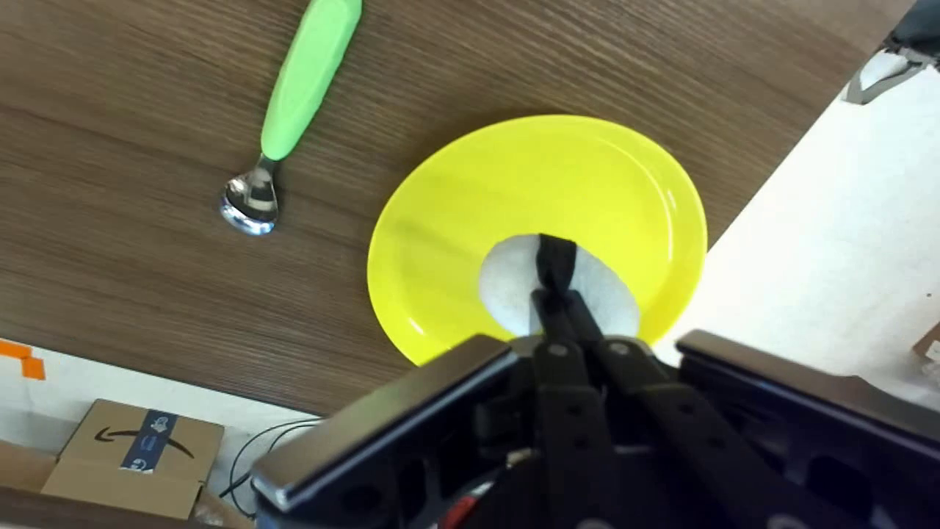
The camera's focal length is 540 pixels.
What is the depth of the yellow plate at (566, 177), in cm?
28.6
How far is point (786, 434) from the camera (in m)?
0.108
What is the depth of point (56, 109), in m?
0.254
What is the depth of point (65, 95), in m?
0.251
